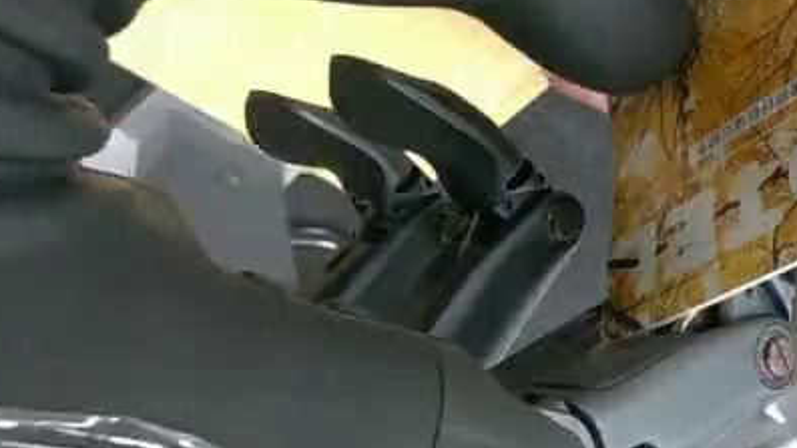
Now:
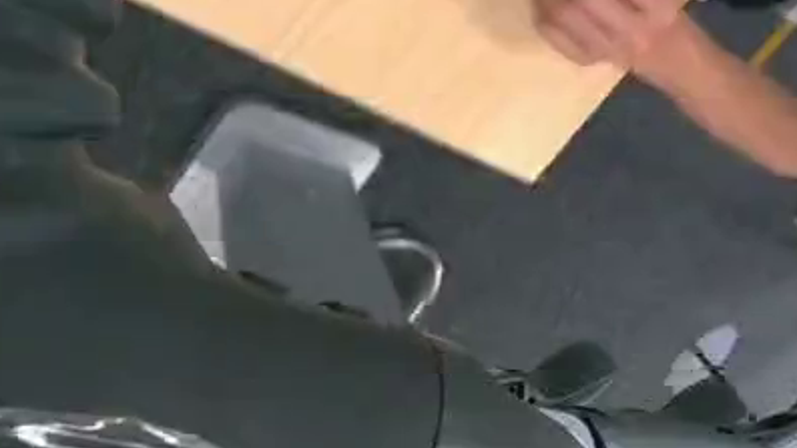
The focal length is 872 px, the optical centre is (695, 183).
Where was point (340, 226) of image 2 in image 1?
[263, 217]
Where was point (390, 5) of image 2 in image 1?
[235, 9]
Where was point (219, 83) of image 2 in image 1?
hidden
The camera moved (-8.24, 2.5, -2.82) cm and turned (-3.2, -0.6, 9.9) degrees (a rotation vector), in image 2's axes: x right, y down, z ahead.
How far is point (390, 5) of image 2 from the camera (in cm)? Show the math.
In image 1: (235, 9)
Lens distortion: small
Without the rotation = (235, 9) rotated by (3.2, 0.6, -9.9) degrees = (215, 41)
Shift in x = 215 - 390 = -175 px
Pixels from centre = 215 - 695 = -480 px
Depth = (focal length * move right - pixels from centre * move ahead) / shift = (872 * (-8.24) - (-480) * (-2.82)) / (-175) = (-7185.28 - 1353.6) / (-175) = -8538.88 / (-175) = 48.8 cm
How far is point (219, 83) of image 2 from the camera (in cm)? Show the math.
In image 1: hidden, so can't triangulate
Depth ≈ 125.1 cm
